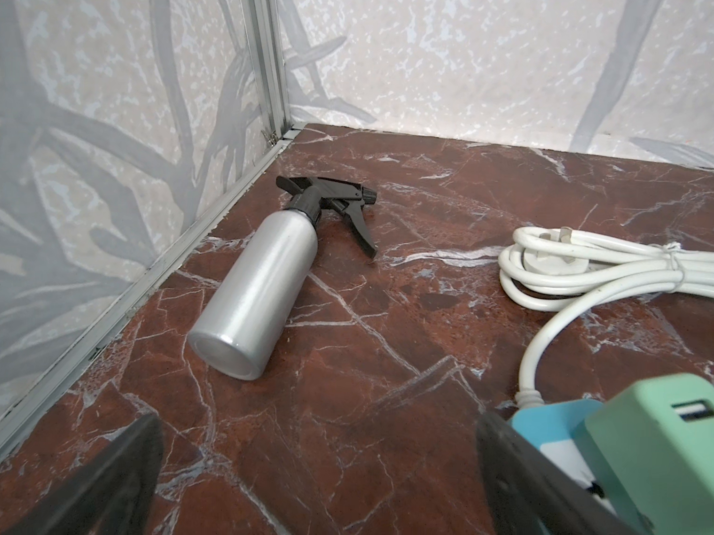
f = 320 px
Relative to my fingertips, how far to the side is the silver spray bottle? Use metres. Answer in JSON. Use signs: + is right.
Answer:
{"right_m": -0.034}
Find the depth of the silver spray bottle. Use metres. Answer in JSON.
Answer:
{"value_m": 0.194}
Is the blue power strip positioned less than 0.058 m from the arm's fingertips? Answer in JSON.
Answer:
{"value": false}
